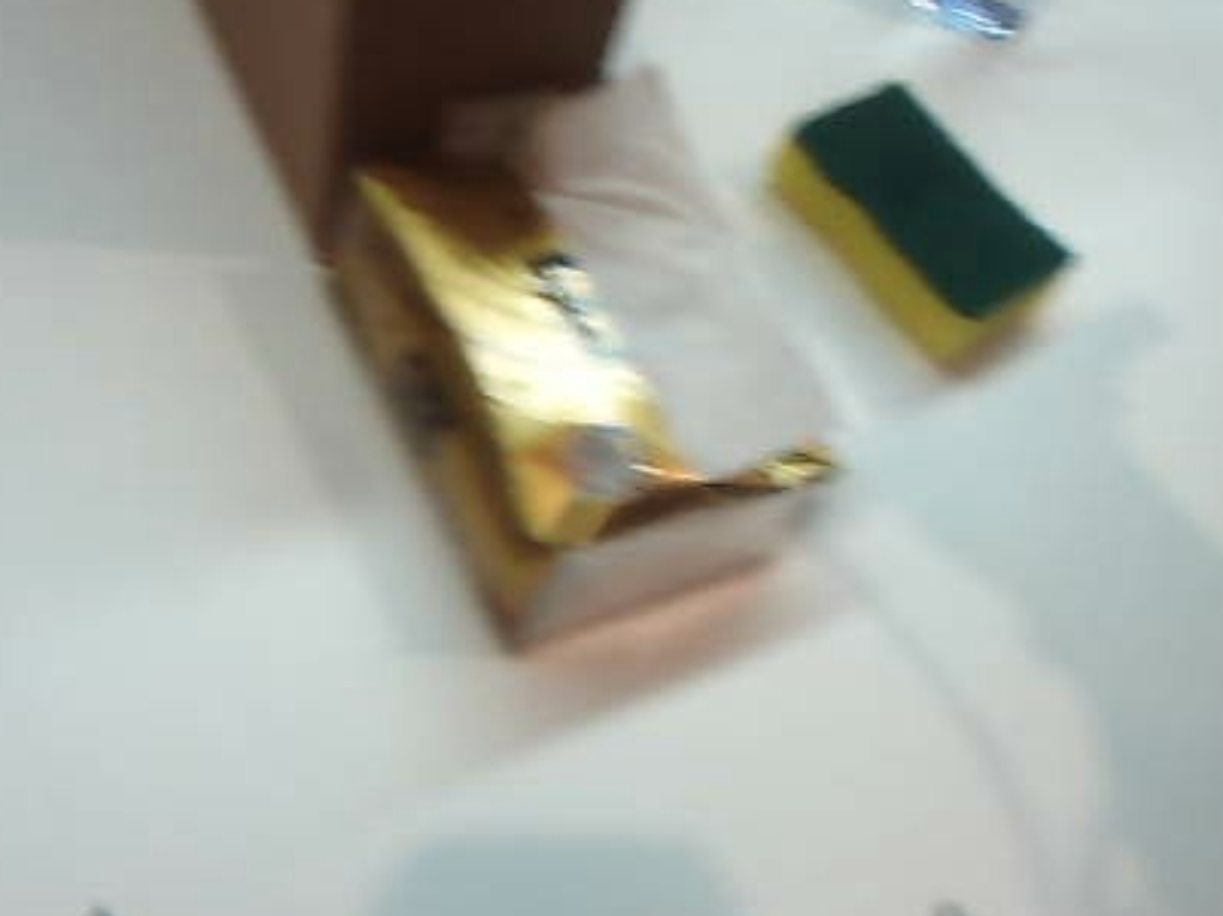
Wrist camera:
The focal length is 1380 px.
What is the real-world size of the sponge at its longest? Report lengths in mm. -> approximately 109 mm
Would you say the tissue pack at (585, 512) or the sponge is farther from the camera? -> the sponge
